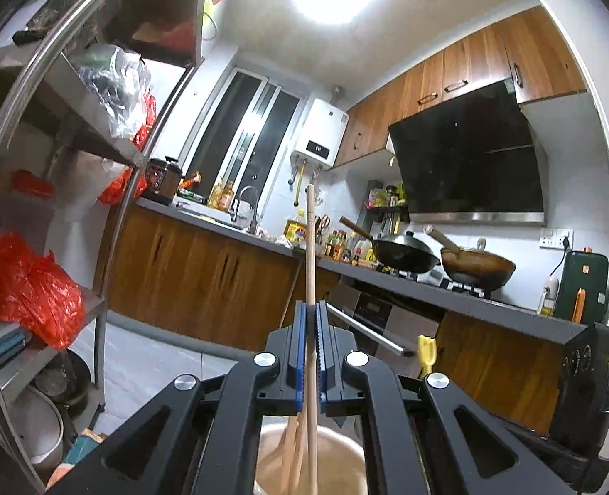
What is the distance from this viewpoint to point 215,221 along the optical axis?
1.741 metres

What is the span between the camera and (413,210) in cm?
147.8

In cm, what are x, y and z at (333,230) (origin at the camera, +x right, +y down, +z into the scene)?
(21.3, -12.3, 188.3)

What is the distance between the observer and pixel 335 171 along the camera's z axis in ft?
6.887

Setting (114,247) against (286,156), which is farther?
(286,156)

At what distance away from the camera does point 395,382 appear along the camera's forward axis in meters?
0.068

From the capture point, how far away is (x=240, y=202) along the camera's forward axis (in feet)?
6.340

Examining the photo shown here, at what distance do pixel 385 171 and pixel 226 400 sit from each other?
185.2cm

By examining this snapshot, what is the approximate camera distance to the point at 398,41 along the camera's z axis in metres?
1.304

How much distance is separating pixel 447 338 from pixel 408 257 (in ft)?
1.964

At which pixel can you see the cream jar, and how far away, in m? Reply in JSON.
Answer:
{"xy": [345, 441], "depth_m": 0.132}

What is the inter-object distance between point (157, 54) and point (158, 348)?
1422 millimetres

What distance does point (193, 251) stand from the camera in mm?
1338

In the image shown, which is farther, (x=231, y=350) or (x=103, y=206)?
(x=231, y=350)

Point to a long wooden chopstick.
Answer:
(310, 266)

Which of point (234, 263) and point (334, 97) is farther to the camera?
point (334, 97)

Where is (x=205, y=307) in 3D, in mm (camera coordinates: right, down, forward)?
(-578, 346, 1382)

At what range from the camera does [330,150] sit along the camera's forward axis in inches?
79.08

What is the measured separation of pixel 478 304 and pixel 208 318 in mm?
1361
